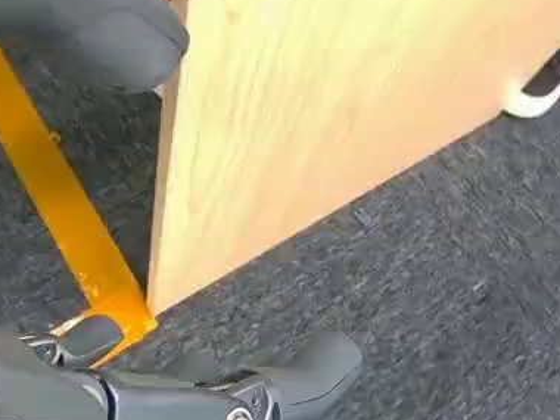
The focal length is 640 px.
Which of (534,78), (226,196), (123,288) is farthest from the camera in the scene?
(534,78)

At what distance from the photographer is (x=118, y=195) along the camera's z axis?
793mm

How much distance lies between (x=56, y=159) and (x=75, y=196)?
59 millimetres

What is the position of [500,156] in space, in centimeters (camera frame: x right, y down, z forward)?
(30.2, -7.5, 93.8)

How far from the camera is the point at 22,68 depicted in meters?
0.836

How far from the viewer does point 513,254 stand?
878 millimetres

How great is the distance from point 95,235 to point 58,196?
0.070 meters

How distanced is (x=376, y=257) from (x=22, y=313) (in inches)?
17.21

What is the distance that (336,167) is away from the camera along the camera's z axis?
665mm

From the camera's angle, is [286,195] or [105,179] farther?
[105,179]

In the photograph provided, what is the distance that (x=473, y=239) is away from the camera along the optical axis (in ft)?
2.864

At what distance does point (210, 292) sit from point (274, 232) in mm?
108

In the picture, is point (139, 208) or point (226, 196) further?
point (139, 208)

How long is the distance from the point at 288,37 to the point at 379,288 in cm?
49.8

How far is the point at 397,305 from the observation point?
80.7 centimetres

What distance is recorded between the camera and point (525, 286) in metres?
0.861

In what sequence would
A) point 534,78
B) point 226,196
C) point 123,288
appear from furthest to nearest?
point 534,78
point 123,288
point 226,196

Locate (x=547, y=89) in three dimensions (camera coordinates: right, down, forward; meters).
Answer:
(0.364, -0.168, 0.933)

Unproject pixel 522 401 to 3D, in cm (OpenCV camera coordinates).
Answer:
(27.9, 22.5, 79.6)

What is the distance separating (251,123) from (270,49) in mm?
80

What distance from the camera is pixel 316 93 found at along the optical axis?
0.466 meters

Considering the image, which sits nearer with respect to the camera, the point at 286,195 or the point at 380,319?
the point at 286,195

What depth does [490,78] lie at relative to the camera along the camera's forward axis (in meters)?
0.749
